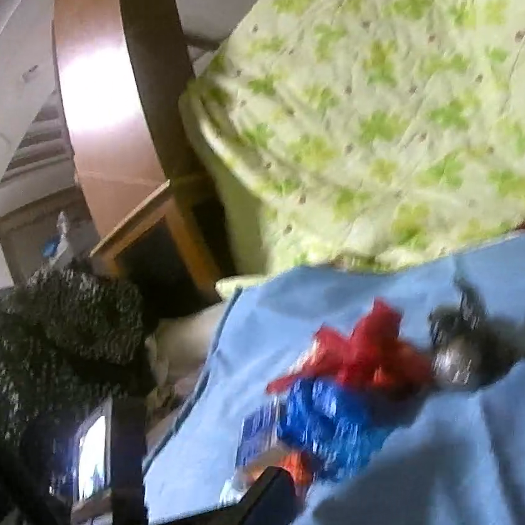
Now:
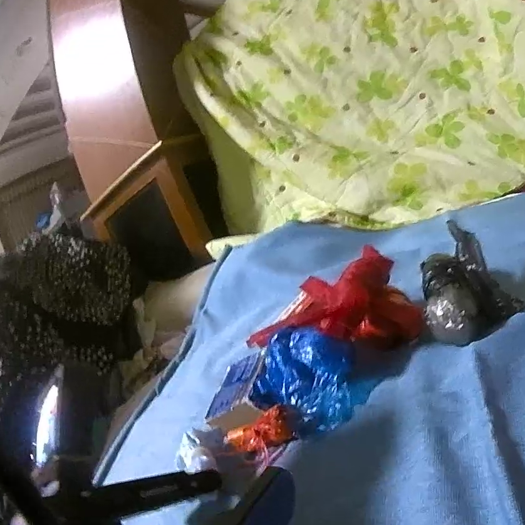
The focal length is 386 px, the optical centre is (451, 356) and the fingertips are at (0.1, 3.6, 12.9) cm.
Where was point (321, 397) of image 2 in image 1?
[341, 445]
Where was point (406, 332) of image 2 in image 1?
[417, 384]
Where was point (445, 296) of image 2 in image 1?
[452, 347]
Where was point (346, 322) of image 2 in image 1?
[361, 374]
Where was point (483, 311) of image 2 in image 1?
[487, 361]
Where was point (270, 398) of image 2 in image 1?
[292, 443]
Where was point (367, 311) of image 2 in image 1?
[380, 363]
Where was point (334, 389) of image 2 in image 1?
[354, 437]
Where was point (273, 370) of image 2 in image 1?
[295, 419]
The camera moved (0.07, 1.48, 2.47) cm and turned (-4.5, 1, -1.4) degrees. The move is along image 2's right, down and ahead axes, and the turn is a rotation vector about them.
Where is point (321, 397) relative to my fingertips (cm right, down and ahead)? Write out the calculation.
Match in image 1: (341, 445)
Lens distortion: too large to triangulate
Estimated depth ≈ 29.5 cm
Right of the camera ≈ -10.4 cm
Down from the camera ≈ 3.3 cm
Offset = (right, down, depth) - fingertips = (-10.4, 3.3, 29.5) - (0.1, 3.6, 12.9) = (-10.5, -0.3, 16.6) cm
Between the fingers? no
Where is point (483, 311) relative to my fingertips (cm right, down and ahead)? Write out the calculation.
Match in image 1: (487, 361)
Lens distortion: small
Corrected for the turn = (487, 361) rotated by (4.5, -1, 1.4) degrees = (481, 331)
Shift in y = 331 - 311 = 20 px
Pixels from centre = 331 - 356 = -25 px
Depth = (focal length * move down - pixels from centre * move ahead) / shift = (386 * 1.48 - (-25) * 2.47) / 20 = (571.28 - (-61.75)) / 20 = 633.03 / 20 = 31.7 cm
Right of the camera = (x - centre x) * depth / focal length = (483 - 451) * 31.7 / 386 = 2.6 cm
Down from the camera = (y - centre y) * depth / focal length = (311 - 356) * 31.7 / 386 = -3.7 cm
Offset = (right, down, depth) - fingertips = (2.6, -3.7, 31.7) - (0.1, 3.6, 12.9) = (2.5, -7.3, 18.8) cm
Between the fingers? no
